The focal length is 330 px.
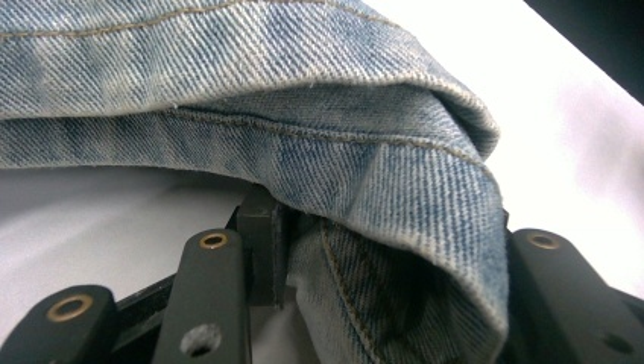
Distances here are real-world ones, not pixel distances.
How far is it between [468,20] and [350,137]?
0.249m

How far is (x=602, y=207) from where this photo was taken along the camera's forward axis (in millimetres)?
207

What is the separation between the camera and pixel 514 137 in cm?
20.8

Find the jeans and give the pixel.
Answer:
(319, 128)

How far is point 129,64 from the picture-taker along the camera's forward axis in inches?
2.46

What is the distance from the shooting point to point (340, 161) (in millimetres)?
69

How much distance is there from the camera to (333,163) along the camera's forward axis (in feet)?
0.228

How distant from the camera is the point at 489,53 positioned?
245 millimetres

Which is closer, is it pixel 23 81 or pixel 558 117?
pixel 23 81

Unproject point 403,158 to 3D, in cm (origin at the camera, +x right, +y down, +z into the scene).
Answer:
(1.6, -0.4, 6.3)

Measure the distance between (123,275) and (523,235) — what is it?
0.353ft

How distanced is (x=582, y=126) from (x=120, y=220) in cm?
30.1

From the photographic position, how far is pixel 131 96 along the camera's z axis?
6.3 centimetres

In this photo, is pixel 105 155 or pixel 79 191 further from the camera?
pixel 79 191

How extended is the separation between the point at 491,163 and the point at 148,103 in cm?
18.0

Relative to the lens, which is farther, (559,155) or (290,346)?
(559,155)

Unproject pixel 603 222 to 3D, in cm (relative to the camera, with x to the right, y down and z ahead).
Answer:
(17.5, 2.5, 20.1)

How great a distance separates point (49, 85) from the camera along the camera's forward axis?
0.064 meters
